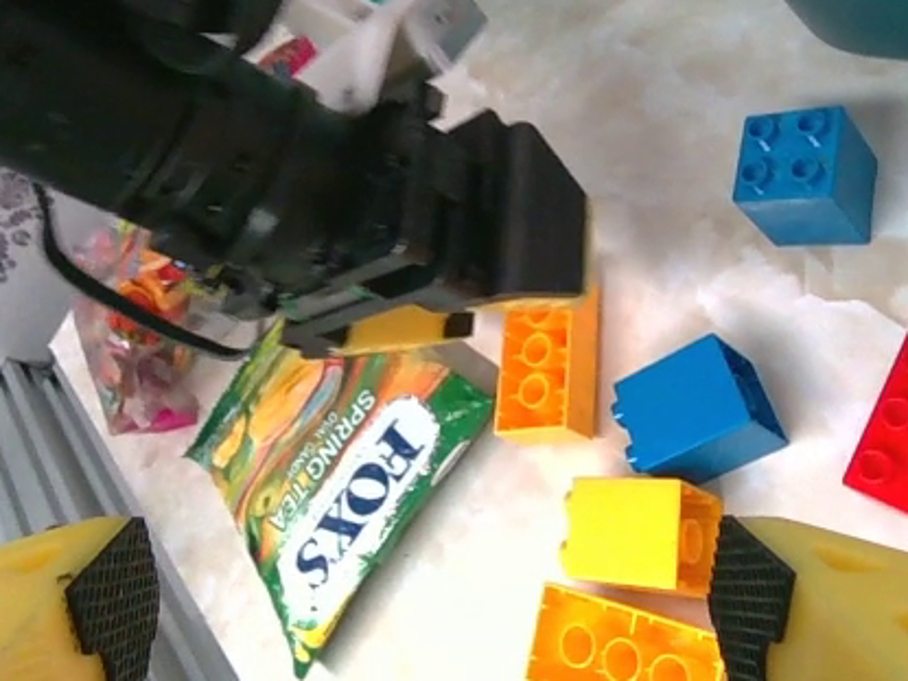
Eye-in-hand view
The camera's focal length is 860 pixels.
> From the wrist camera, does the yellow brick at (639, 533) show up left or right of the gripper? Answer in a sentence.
Relative to my fingers, the yellow brick at (639, 533) is on my right.
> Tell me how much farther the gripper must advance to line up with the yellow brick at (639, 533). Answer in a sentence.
In the pointing direction, the distance still to close between the jaws and the yellow brick at (639, 533) is 126 millimeters.
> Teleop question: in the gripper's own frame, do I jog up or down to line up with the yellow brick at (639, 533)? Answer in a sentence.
In gripper coordinates, the vertical direction toward the yellow brick at (639, 533) is down.
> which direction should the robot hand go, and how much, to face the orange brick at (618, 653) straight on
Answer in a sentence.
Getting the TCP in line with the orange brick at (618, 653) takes 57 millimeters to the right and 156 millimeters down.
